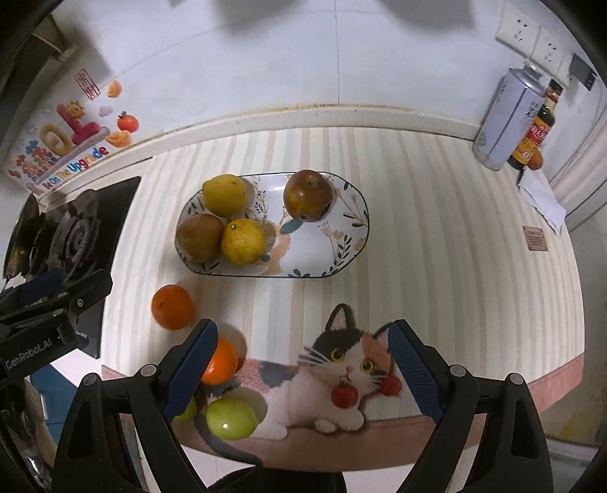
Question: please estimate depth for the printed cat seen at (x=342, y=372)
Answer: approx. 253 millimeters

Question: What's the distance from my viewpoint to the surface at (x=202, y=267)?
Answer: approx. 293 millimeters

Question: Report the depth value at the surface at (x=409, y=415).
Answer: approx. 221 millimeters

